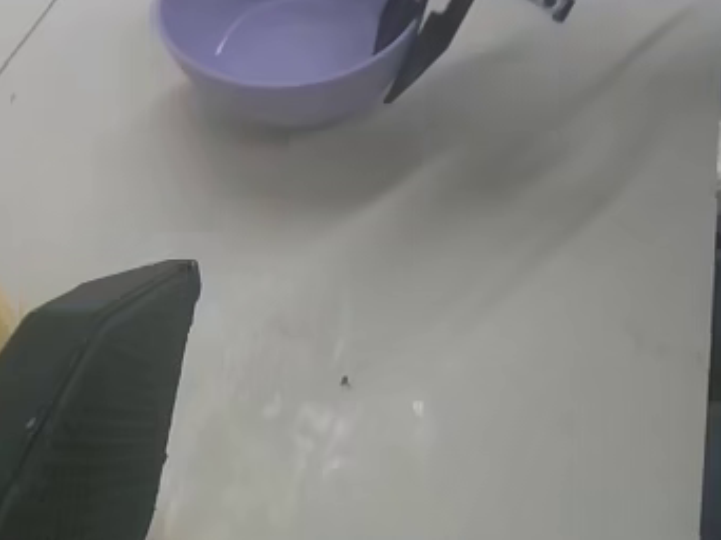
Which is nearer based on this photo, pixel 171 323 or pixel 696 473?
pixel 171 323

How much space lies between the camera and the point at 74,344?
0.07 metres

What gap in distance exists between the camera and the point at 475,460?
33.9cm

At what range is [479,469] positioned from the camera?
33.8 cm

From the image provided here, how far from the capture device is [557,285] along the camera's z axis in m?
0.38

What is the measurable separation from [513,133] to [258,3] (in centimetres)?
15.0

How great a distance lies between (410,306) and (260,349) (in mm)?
68

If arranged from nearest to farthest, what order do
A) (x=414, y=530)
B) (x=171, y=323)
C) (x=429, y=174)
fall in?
(x=171, y=323), (x=414, y=530), (x=429, y=174)

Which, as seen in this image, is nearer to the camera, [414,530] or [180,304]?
[180,304]

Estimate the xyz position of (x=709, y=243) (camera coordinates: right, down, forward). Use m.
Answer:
(0.168, -0.013, 0.390)

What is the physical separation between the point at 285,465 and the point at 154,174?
159 millimetres

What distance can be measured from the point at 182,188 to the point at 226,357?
0.09m

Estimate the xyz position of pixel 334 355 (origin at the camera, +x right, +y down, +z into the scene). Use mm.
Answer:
(-11, 36, 363)

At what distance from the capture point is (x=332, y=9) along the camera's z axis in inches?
17.00

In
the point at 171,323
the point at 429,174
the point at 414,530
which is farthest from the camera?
the point at 429,174

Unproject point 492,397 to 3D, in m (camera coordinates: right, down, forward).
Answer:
(0.056, 0.054, 0.353)

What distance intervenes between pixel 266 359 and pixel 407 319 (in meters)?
0.06

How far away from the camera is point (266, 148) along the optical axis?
0.42 metres

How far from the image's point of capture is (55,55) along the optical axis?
450 millimetres

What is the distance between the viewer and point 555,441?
34.3cm

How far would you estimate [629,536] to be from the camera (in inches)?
12.69

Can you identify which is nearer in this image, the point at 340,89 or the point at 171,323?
the point at 171,323
